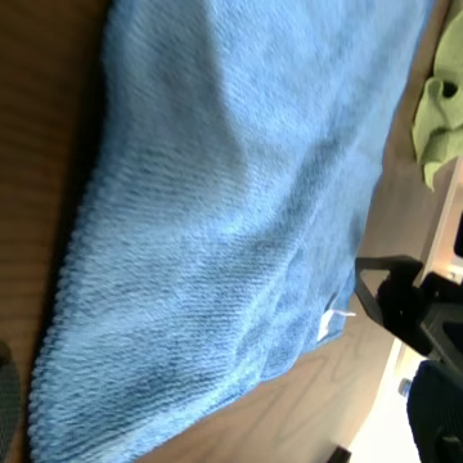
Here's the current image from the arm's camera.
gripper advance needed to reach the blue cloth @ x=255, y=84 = 3.4 in
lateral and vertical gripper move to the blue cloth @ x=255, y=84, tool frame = right 0.7 in, then up 2.1 in
